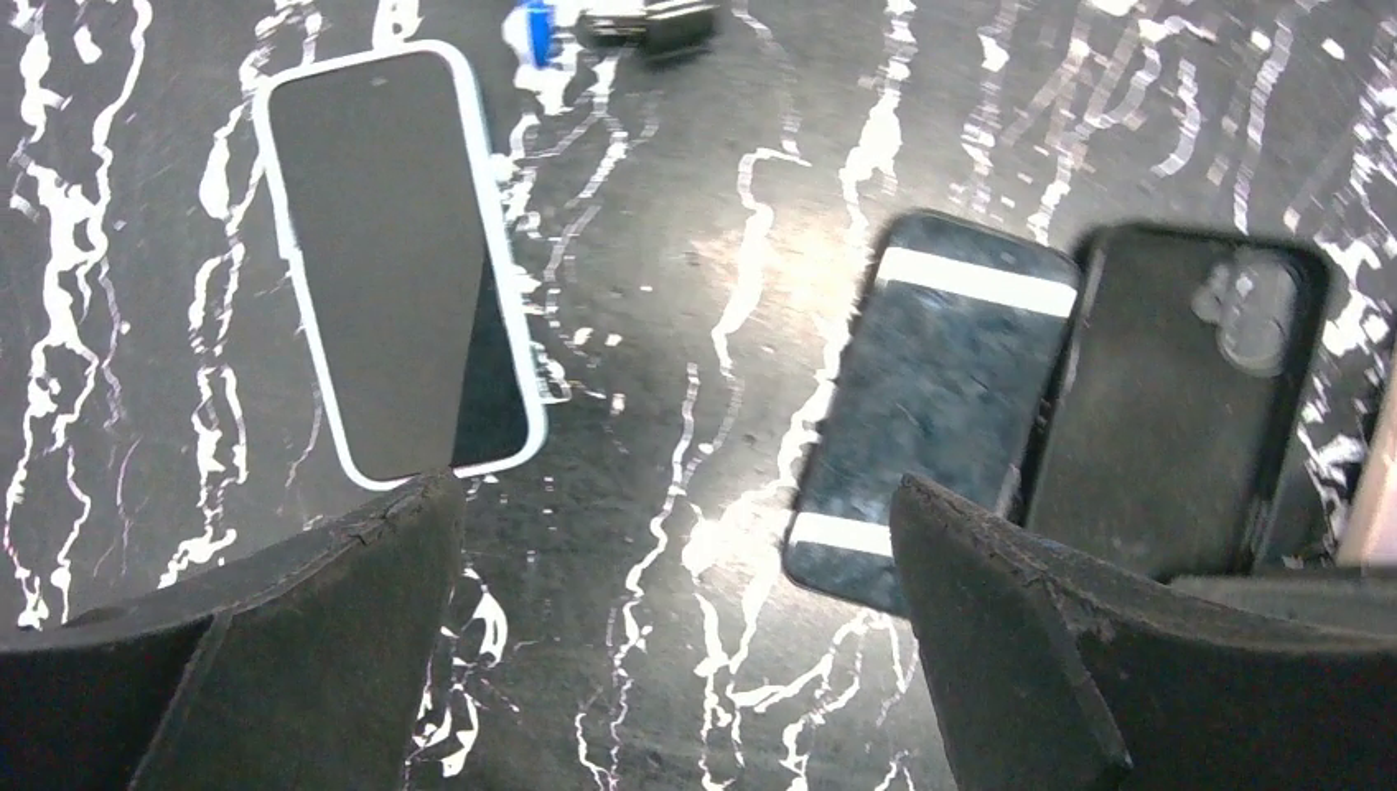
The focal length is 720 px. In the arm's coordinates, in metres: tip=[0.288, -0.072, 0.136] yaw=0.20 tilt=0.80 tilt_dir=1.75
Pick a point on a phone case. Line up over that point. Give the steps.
Phone case: at (1167, 449)
Spot straight below the gripper: (673, 425)
Offset right in the picture: about 0.186 m
Offset up in the picture: about -0.009 m
Picture right, in the arm's axes = (cos(yaw), sin(yaw)) = (cos(0.20), sin(0.20)) = (0.980, 0.199)
Picture up, in the arm's axes = (-sin(yaw), cos(yaw)) = (-0.199, 0.980)
Move = offset right * picture right + offset up * picture up = 0.186 * (0.980, 0.199) + (-0.009) * (-0.199, 0.980) = (0.184, 0.028) m
Target = tip + move = (0.288, -0.072) + (0.184, 0.028) = (0.472, -0.044) m
Distance to move = sqrt(0.184^2 + 0.028^2) = 0.186 m
Already lined up (within 0.02 m)? 0.186 >= 0.02, so no
